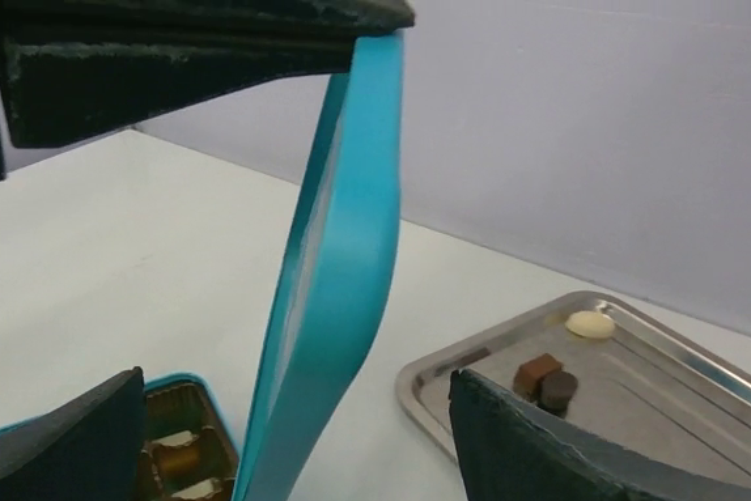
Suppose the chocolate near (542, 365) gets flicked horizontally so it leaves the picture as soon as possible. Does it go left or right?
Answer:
right
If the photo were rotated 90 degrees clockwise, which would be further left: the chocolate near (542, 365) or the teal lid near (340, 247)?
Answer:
the chocolate
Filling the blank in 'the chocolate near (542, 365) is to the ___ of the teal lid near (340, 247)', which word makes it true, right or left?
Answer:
right
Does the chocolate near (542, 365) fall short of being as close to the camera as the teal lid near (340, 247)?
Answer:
yes
